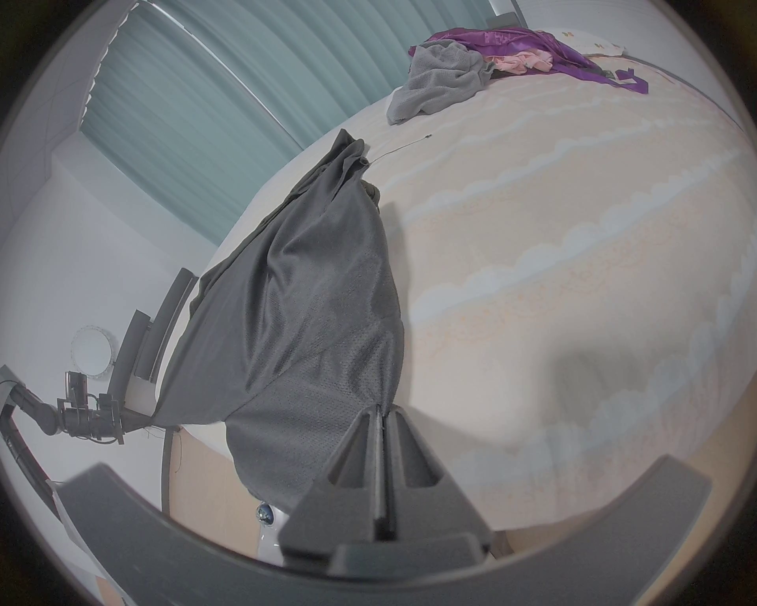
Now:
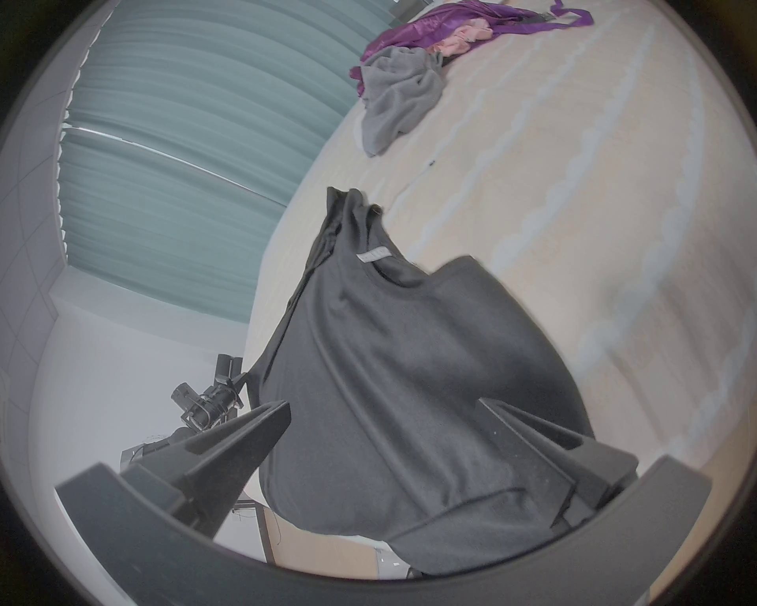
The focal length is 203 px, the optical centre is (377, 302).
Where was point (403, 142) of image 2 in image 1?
[419, 119]
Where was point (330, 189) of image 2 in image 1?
[343, 132]
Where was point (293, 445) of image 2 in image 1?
[207, 346]
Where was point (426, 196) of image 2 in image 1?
[408, 157]
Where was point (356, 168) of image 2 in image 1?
[374, 129]
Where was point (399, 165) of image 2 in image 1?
[405, 134]
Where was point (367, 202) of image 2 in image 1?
[364, 154]
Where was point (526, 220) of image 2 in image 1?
[472, 184]
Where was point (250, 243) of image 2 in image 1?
[255, 171]
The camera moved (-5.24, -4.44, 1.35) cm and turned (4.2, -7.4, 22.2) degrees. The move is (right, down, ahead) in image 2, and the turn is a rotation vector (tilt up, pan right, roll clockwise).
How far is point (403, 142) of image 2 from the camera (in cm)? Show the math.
In image 1: (419, 119)
Lens distortion: too large to triangulate
Depth ≈ 27.0 cm
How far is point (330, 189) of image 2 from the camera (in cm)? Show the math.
In image 1: (343, 132)
Lens distortion: too large to triangulate
Depth ≈ 34.5 cm
